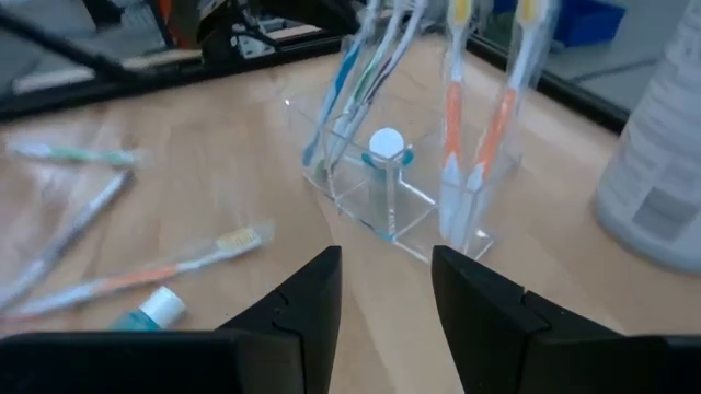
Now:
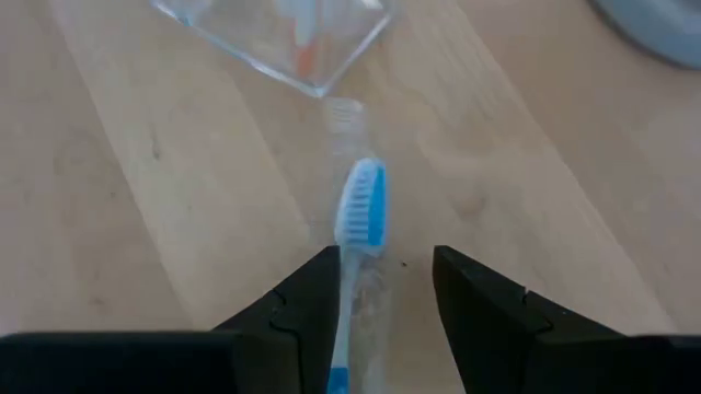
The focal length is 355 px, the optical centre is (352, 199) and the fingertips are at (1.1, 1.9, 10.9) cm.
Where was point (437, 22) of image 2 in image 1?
[520, 244]
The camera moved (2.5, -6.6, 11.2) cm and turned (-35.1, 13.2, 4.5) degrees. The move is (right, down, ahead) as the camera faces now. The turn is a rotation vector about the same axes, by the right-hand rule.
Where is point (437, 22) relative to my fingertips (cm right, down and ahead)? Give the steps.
Same point in image 1: (520, 244)
Lens distortion: small, but the point shifts too little to triangulate reliably
Depth ≈ 13.8 cm
Right of the camera = (x - centre x) × depth / focal length = (437 - 352) × 13.8 / 355 = 3.3 cm
Down from the camera = (y - centre y) × depth / focal length = (22 - 199) × 13.8 / 355 = -6.9 cm
From the fingertips = (right, down, depth) - fingertips = (3.3, -6.9, 13.8) - (1.1, 1.9, 10.9) = (2.2, -8.8, 2.9) cm
If I closed now, would that point be between the fingertips? no
